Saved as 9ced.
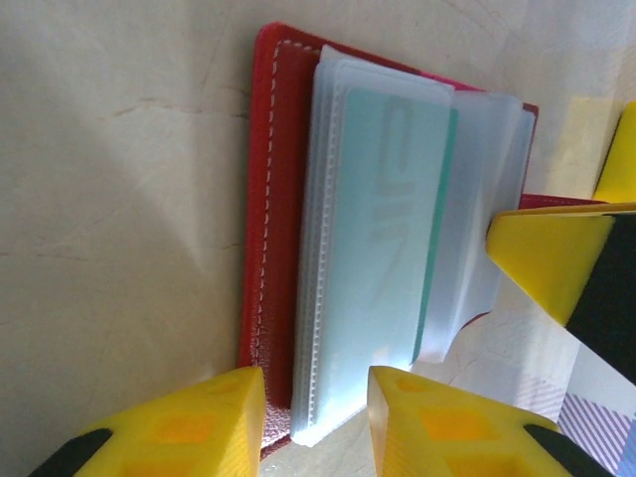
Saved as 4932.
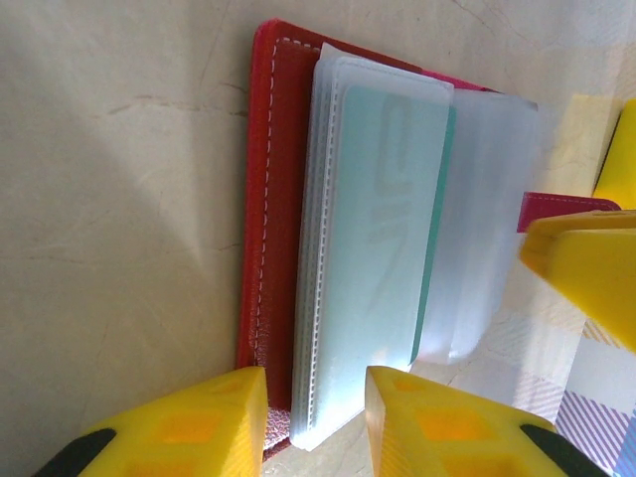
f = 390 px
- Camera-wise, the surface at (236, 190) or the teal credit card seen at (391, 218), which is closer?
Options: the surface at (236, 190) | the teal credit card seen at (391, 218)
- the surface at (236, 190)
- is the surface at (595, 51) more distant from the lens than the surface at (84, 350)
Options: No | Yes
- Yes
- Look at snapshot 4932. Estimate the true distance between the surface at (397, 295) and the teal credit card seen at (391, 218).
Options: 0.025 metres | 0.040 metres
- 0.025 metres
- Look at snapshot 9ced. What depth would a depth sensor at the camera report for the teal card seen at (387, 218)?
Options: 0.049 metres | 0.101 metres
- 0.101 metres
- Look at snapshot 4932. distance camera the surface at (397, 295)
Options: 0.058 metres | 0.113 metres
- 0.113 metres
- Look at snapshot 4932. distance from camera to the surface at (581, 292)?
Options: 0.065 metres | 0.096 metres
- 0.096 metres
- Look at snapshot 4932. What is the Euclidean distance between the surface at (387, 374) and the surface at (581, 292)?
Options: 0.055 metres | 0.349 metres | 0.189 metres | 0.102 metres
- 0.055 metres
